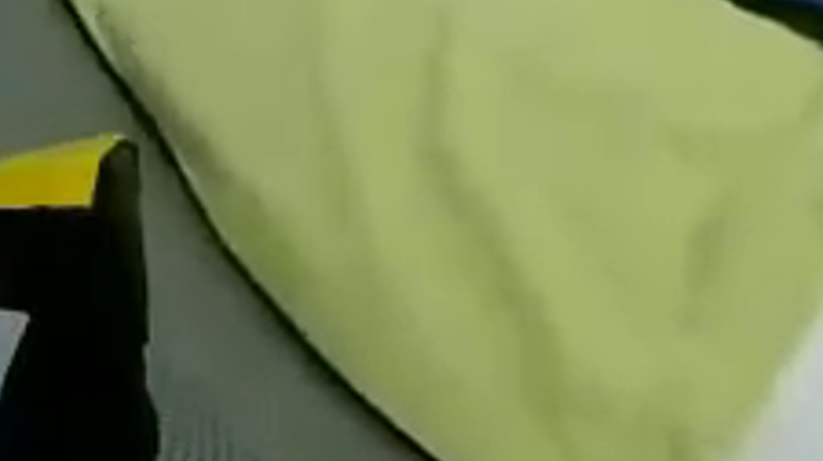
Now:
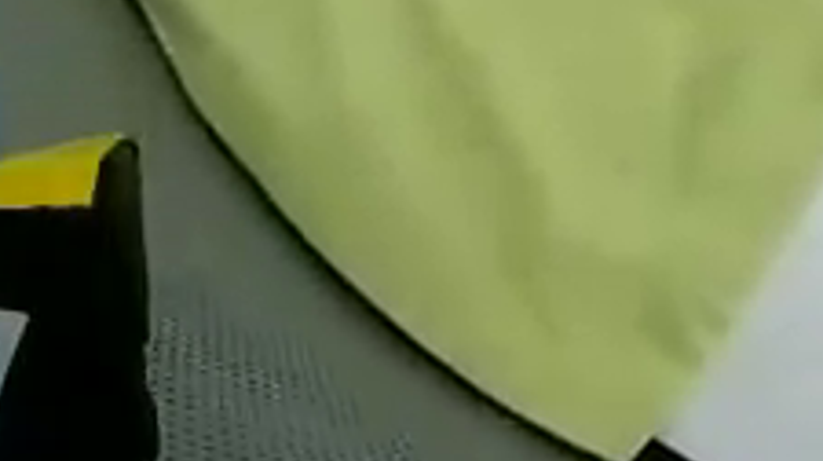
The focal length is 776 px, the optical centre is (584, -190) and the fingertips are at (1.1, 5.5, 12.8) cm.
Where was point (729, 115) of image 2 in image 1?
[735, 257]
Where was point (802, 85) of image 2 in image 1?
[803, 228]
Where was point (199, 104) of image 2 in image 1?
[224, 240]
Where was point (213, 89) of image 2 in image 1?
[239, 227]
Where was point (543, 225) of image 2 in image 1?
[561, 362]
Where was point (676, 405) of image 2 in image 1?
out of view
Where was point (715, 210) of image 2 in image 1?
[722, 345]
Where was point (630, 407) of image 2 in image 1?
out of view
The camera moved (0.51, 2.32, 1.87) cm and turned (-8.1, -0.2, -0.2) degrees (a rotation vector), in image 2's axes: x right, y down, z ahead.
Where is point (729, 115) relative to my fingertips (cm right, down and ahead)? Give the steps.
Match in image 1: (735, 257)
Lens distortion: too large to triangulate
Estimated depth ≈ 24.2 cm
Right of the camera ≈ 4.9 cm
Down from the camera ≈ 10.2 cm
Offset = (right, down, depth) − fingertips = (4.9, 10.2, 24.2) − (1.1, 5.5, 12.8) = (3.8, 4.7, 11.4) cm
Between the fingers? no
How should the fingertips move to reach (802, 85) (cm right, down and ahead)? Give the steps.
Match in image 1: (803, 228)
Lens distortion: too large to triangulate
Estimated depth ≈ 24.7 cm
Right of the camera ≈ 7.5 cm
Down from the camera ≈ 9.5 cm
Offset = (right, down, depth) − fingertips = (7.5, 9.5, 24.7) − (1.1, 5.5, 12.8) = (6.4, 4.0, 11.9) cm
Between the fingers? no
